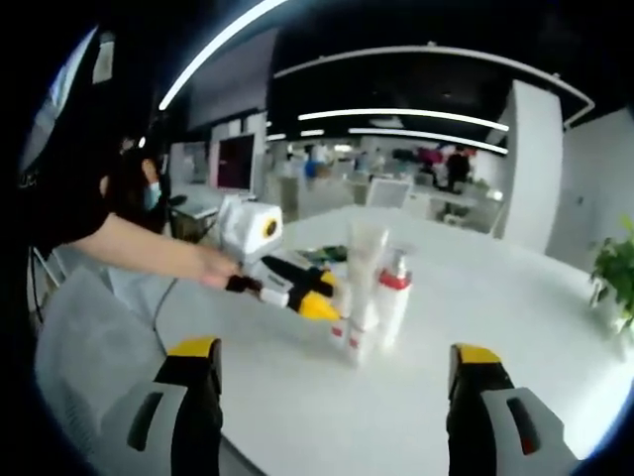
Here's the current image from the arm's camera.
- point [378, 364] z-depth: 26.6 centimeters
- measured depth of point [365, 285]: 28.2 centimeters
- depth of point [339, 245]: 67.3 centimeters
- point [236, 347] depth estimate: 27.7 centimeters
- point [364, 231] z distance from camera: 26.8 centimeters
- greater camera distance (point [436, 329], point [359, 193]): point [359, 193]
